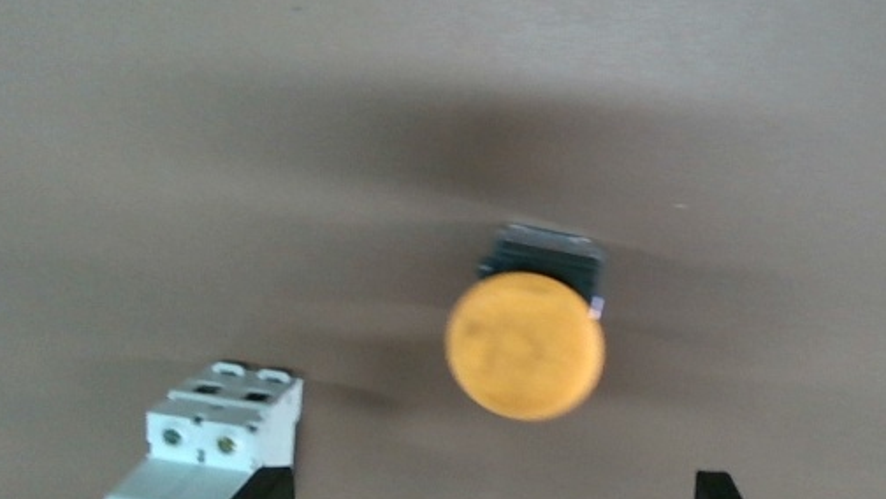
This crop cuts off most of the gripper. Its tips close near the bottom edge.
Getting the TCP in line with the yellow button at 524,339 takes 0.6 centimeters right and 3.4 centimeters up.
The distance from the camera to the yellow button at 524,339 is 16.9 centimeters.
